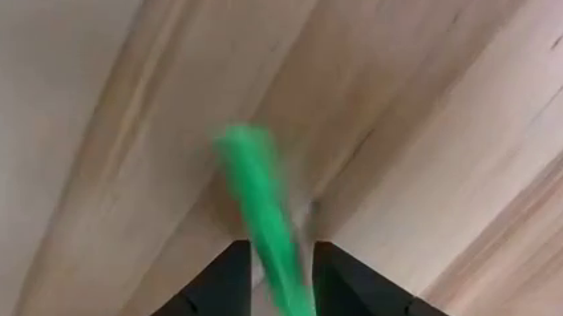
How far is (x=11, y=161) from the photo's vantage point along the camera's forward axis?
102 mm

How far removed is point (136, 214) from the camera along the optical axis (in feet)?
0.359

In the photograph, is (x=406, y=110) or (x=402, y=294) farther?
(x=406, y=110)

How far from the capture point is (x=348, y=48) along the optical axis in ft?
0.316

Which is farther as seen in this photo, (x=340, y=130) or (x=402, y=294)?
(x=340, y=130)

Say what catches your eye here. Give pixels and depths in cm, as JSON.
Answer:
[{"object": "green pen", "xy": [264, 205], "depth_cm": 10.7}]

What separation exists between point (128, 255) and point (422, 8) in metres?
0.094

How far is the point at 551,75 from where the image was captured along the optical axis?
0.101m

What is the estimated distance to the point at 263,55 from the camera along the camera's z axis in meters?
0.096

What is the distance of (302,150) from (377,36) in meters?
0.030

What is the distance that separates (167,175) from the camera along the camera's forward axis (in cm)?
10.6

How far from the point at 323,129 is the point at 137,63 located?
45 mm

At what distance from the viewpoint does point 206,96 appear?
9.9 cm

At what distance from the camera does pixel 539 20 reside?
0.096 m

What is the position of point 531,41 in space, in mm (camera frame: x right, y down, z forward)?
(54, -25, 98)

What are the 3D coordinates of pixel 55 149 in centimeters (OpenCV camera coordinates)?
(-5.6, -0.2, 10.2)

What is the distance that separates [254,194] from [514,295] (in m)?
0.081
